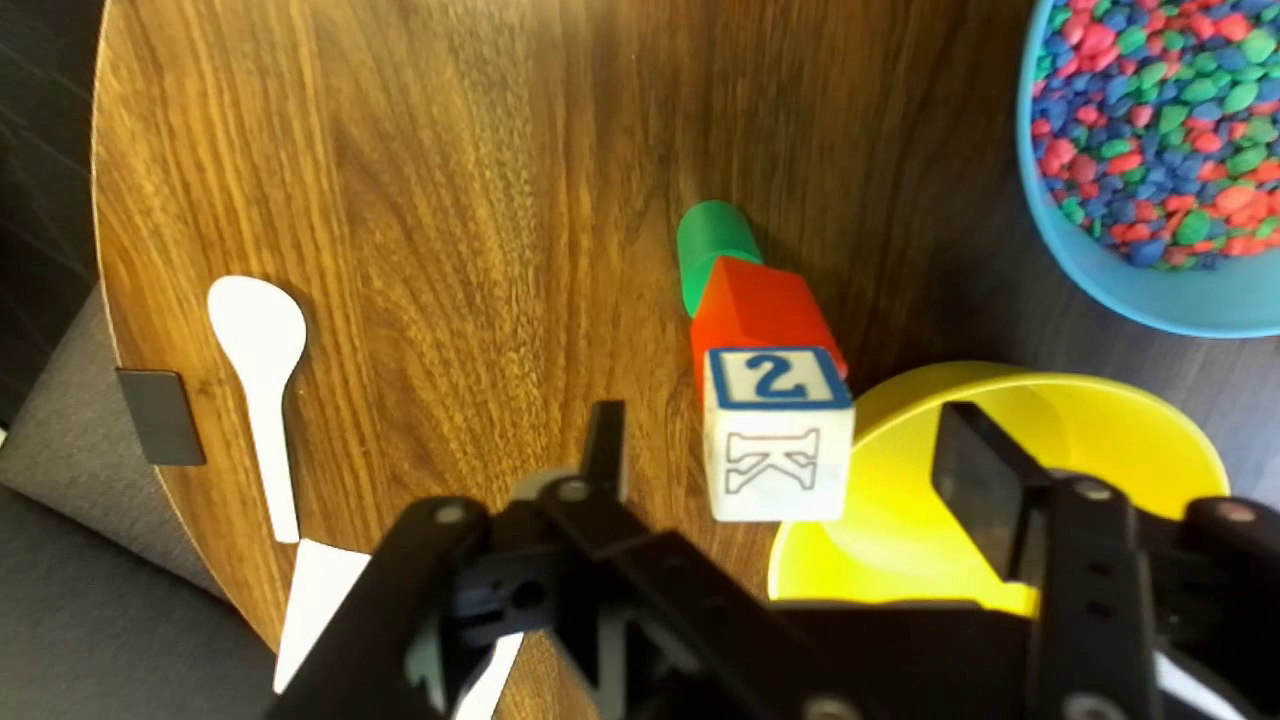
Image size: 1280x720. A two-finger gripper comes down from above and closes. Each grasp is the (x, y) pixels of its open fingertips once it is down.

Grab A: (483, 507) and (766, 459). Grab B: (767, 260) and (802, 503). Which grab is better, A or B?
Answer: B

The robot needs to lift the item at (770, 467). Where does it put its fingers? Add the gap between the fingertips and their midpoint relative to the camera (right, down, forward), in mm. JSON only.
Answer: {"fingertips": [[660, 393], [866, 395]], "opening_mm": 53, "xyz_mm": [30, 8, 189]}

